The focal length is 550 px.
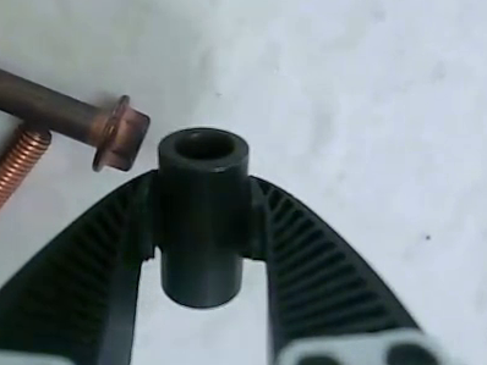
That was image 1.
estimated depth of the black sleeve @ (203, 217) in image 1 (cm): 12
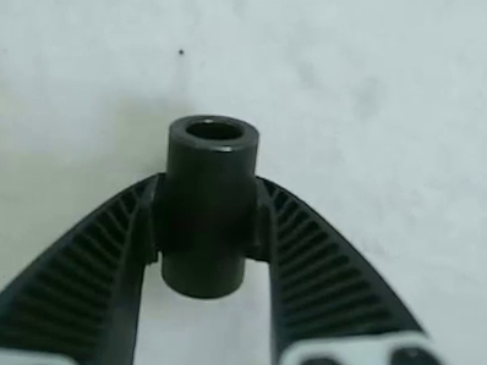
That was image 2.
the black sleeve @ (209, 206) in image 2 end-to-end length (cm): 4
